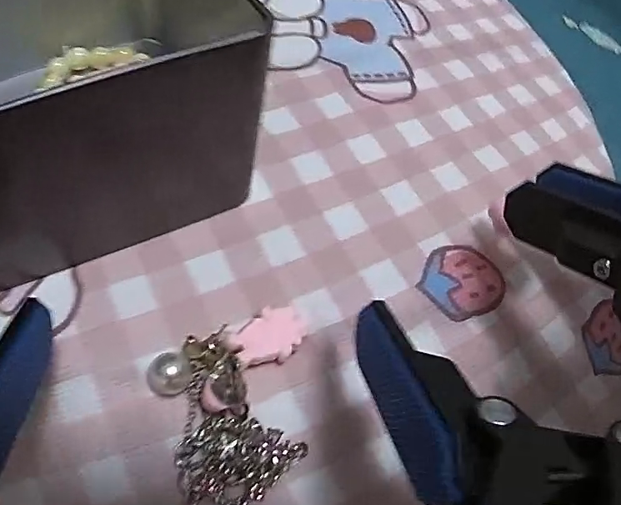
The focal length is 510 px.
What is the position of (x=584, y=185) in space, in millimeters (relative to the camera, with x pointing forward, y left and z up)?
(139, -84, 16)

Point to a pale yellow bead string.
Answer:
(83, 60)

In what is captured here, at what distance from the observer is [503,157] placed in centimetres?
19.9

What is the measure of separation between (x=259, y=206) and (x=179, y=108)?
5.8 centimetres

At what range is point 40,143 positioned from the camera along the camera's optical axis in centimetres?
9.6

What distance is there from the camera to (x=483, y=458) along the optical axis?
0.077m

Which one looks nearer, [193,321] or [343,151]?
[193,321]

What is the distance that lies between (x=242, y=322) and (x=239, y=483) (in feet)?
0.152

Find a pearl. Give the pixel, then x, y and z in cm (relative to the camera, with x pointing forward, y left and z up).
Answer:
(164, 373), at (13.1, 3.8, -3.3)

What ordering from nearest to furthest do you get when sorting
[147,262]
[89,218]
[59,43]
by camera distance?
[89,218]
[147,262]
[59,43]

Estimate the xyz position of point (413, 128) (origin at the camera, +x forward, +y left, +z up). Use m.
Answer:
(0.198, -0.042, 0.047)

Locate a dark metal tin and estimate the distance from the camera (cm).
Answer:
(4,154), 9.3 cm

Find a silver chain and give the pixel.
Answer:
[242,459]

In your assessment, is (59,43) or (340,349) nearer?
(340,349)

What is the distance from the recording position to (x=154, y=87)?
102 mm

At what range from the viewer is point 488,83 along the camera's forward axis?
0.223 meters

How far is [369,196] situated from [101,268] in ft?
0.302

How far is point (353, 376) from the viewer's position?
0.144m

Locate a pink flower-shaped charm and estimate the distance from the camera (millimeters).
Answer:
(271, 331), 138 millimeters

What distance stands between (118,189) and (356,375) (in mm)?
83

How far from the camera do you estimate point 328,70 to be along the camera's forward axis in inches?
8.10

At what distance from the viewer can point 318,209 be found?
0.170 meters
